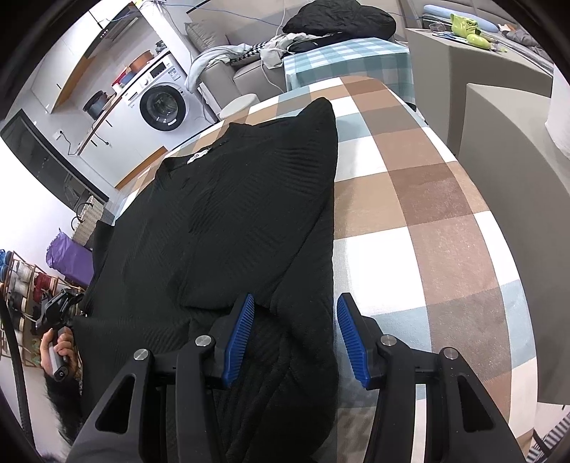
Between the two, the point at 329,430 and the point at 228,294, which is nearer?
the point at 329,430

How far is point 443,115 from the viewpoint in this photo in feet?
1.646

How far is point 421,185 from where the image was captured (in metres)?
0.182

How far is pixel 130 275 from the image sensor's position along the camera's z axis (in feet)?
0.952

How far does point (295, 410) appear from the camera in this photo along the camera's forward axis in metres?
0.123

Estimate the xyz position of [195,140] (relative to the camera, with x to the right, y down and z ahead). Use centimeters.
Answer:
(-25.5, -27.4, 47.5)

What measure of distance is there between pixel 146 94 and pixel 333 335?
2.493 metres

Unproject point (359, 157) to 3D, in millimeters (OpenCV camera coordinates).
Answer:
(76, -101, 228)

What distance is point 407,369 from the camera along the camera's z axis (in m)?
0.058

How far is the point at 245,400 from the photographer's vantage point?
135 mm

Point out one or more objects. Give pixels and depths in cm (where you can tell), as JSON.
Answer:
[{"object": "grey block", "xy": [516, 177]}, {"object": "checked tablecloth", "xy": [409, 199], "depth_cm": 18.1}, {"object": "black knit garment", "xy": [228, 213], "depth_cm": 25.1}, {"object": "washing machine", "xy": [162, 105], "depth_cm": 160.6}, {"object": "sofa", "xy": [259, 79], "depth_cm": 137.9}]

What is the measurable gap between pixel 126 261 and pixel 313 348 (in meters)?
0.374

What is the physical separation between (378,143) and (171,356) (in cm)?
27.8

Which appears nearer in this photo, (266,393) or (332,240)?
(266,393)

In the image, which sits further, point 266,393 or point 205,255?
point 205,255

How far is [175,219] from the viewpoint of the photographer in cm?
30.0

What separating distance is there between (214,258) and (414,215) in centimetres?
20.4

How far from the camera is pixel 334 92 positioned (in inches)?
13.14
